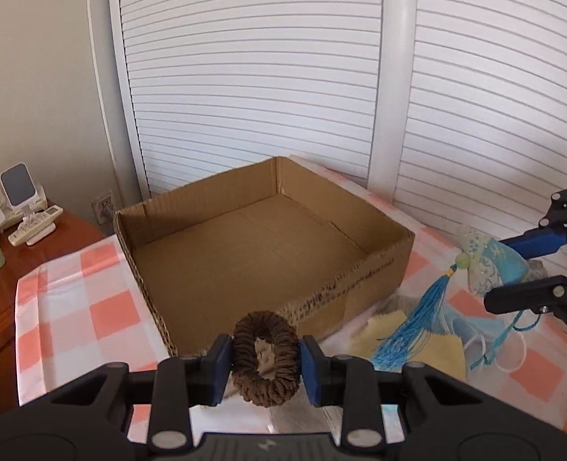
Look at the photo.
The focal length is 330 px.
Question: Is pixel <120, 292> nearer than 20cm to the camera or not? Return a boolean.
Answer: False

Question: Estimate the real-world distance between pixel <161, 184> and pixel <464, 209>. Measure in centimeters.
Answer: 83.7cm.

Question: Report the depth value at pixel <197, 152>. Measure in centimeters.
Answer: 81.7cm.

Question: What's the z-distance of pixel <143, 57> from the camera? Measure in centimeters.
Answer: 73.8cm.

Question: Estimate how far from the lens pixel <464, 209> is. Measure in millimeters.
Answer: 486mm.

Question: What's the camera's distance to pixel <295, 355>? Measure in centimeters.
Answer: 13.5cm.

